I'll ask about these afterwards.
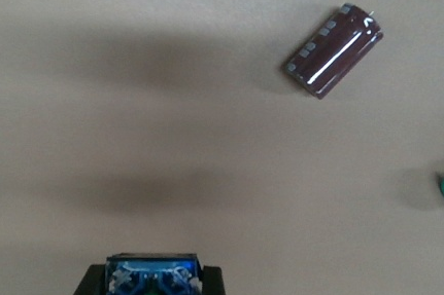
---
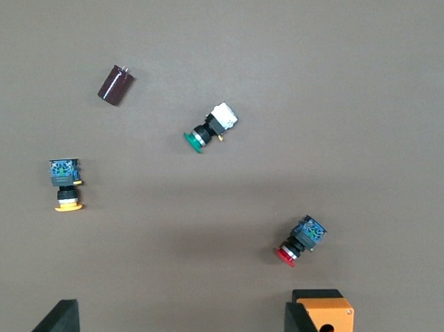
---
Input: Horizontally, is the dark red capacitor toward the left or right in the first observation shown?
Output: Right
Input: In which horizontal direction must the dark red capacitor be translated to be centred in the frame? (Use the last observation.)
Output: Right
